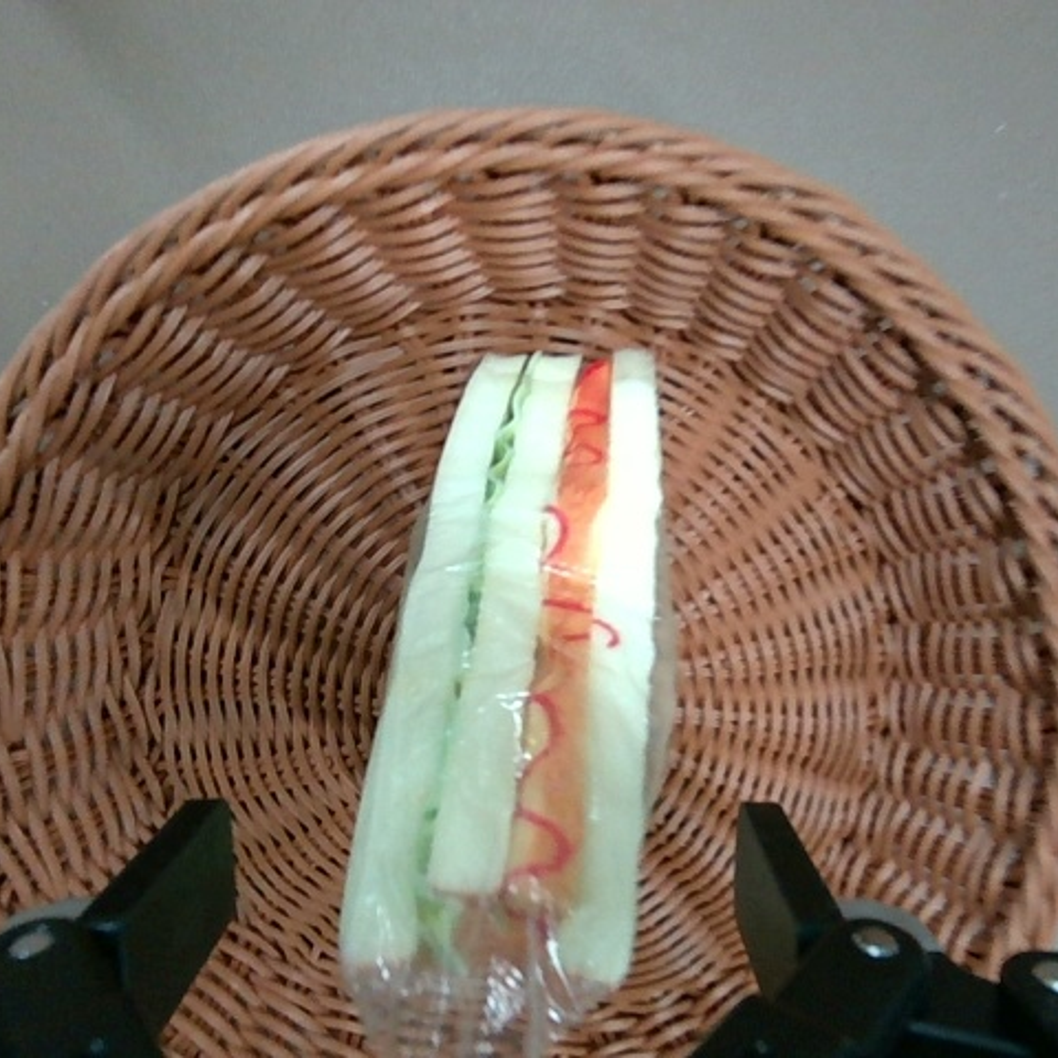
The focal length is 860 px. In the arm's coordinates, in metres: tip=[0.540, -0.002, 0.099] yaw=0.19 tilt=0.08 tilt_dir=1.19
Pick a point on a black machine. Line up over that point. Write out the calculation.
Black machine: at (87, 986)
Spot straight below the gripper: (491, 814)
Offset right in the image ~ -0.043 m
Offset up in the image ~ 0.010 m, ignoring height (the point only appears below the landing spot because of the viewpoint)
Image right, in the arm's axes = (cos(yaw), sin(yaw)) = (cos(0.19), sin(0.19)) = (0.982, 0.189)
Image up, in the arm's axes = (-sin(yaw), cos(yaw)) = (-0.189, 0.982)
Move = offset right * image right + offset up * image up = -0.043 * (0.982, 0.189) + 0.010 * (-0.189, 0.982) = (-0.044, 0.002) m
New position = tip + move = (0.540, -0.002) + (-0.044, 0.002) = (0.496, 0.000) m
Distance to move = sqrt((-0.044)**2 + 0.002**2) = 0.044 m
Lined up before the move (within 0.02 m)? 0.044 >= 0.02, so no
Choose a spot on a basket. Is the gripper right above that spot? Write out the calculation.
Basket: at (184, 494)
Spot straight below the gripper: (491, 814)
Offset right in the image ~ -0.088 m
Offset up in the image ~ 0.059 m
Image right, in the arm's axes = (cos(yaw), sin(yaw)) = (cos(0.19), sin(0.19)) = (0.982, 0.189)
Image up, in the arm's axes = (-sin(yaw), cos(yaw)) = (-0.189, 0.982)
Move = offset right * image right + offset up * image up = -0.088 * (0.982, 0.189) + 0.059 * (-0.189, 0.982) = (-0.098, 0.041) m
New position = tip + move = (0.540, -0.002) + (-0.098, 0.041) = (0.442, 0.039) m
Distance to move = sqrt((-0.098)**2 + 0.041**2) = 0.106 m
Lined up (within 0.02 m)? 0.106 >= 0.02, so no
